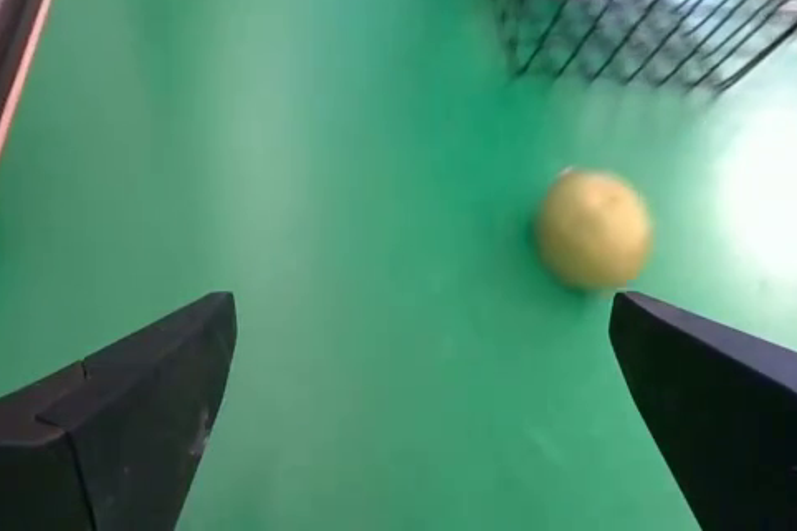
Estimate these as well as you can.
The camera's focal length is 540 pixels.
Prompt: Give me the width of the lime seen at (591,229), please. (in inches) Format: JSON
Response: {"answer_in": 2.0}

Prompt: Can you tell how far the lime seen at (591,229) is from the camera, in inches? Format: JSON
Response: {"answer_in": 9.5}

